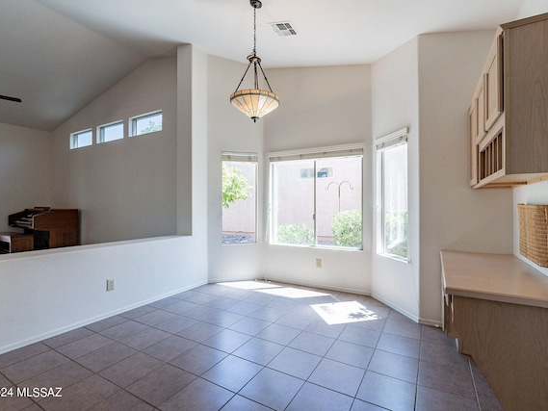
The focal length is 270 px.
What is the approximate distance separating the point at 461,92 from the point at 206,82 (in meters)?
3.48

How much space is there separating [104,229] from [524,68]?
6118 mm

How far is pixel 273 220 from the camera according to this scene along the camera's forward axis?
177 inches

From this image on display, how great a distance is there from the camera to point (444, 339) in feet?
8.41

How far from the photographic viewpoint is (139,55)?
4674 mm

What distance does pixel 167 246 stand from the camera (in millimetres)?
3797

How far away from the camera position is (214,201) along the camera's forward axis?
435 cm

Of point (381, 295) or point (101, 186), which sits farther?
point (101, 186)

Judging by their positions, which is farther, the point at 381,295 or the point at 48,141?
the point at 48,141

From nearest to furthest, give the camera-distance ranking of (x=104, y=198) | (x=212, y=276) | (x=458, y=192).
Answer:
(x=458, y=192)
(x=212, y=276)
(x=104, y=198)

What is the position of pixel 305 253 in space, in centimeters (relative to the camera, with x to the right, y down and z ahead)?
(51, 75, 421)

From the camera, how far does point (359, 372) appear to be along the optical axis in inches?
81.9

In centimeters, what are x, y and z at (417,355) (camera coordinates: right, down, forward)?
(125, 131, 230)

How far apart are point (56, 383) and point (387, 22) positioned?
14.5 feet

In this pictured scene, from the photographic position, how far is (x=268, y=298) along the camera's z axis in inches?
145

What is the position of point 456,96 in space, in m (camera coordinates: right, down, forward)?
(1.95, -1.16, 2.80)

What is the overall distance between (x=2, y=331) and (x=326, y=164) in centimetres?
396

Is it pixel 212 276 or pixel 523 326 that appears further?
pixel 212 276

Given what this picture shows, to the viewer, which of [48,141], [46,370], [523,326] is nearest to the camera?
[523,326]

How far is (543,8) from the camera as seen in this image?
187 centimetres

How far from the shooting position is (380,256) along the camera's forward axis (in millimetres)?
3581

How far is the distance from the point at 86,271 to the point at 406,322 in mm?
3542

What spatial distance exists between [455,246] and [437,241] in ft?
0.56
